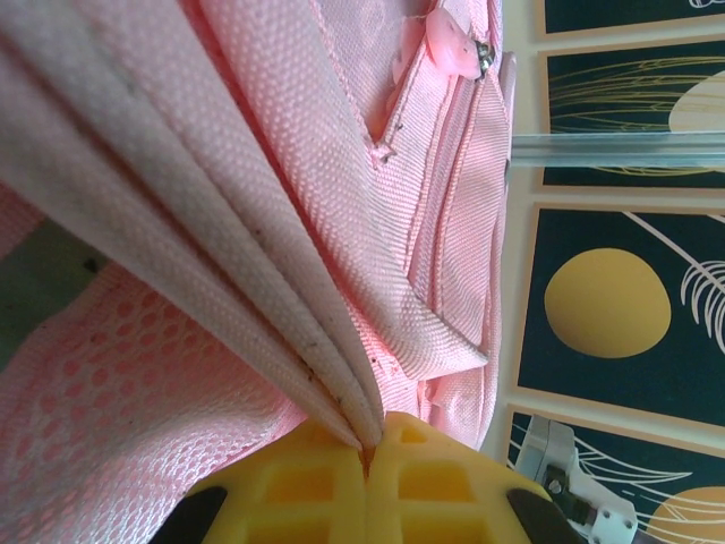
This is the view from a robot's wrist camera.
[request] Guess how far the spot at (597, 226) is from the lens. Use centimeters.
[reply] 74 centimeters.
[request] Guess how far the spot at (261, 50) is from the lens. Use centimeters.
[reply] 7 centimeters.
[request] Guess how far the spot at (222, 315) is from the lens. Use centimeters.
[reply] 7 centimeters.
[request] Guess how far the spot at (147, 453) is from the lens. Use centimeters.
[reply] 9 centimeters.
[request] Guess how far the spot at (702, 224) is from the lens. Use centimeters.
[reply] 68 centimeters.
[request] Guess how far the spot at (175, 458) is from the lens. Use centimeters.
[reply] 9 centimeters.
